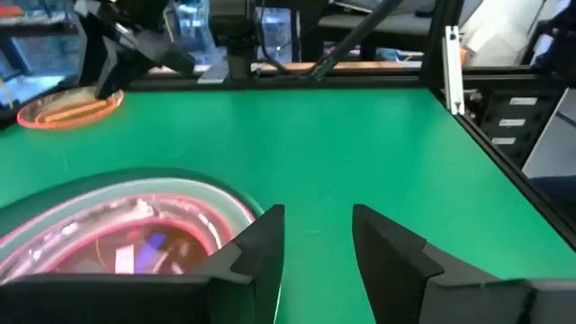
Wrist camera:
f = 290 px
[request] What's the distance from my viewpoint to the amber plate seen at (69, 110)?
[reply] 50.4 centimetres
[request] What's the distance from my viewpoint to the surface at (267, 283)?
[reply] 7.1 centimetres
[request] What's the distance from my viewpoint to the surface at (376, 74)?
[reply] 57.9 centimetres
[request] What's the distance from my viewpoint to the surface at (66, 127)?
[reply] 45.8 centimetres
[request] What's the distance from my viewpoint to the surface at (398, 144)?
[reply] 39.5 centimetres
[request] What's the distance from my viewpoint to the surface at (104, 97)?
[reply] 32.6 centimetres
